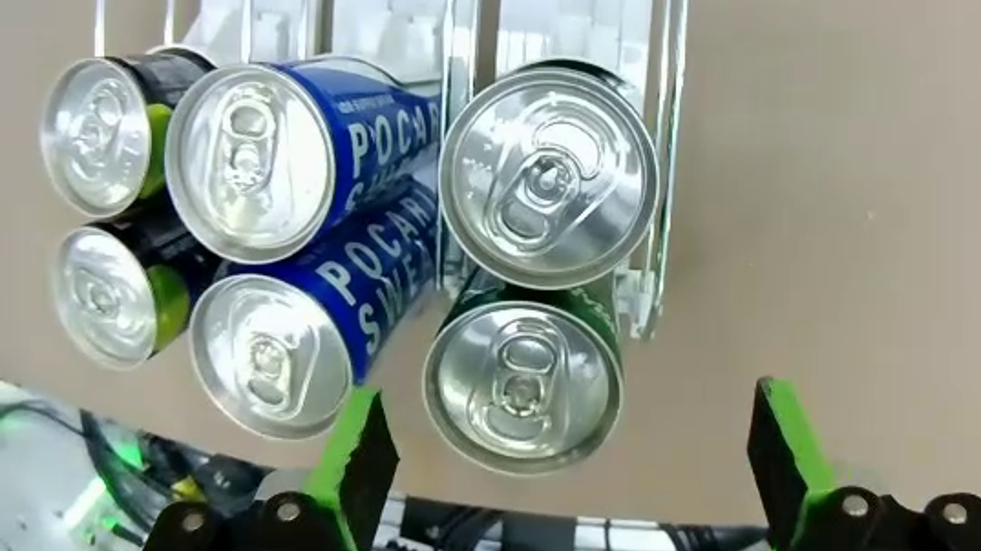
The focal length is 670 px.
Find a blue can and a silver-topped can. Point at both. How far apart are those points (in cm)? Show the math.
Blue can: pixel (282, 150), depth ≈ 15.3 cm
Silver-topped can: pixel (550, 163), depth ≈ 15.1 cm
Difference in the image plane ≈ 6.7 cm
Depth difference = 15.3 - 15.1 = 0.2 cm
Straight-line distance = √(difference in the image plane² + depth difference²) = √(6.7² + 0.2²) = 6.7 cm
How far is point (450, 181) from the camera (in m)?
0.151
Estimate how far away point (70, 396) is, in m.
0.333
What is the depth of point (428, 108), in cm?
25.4
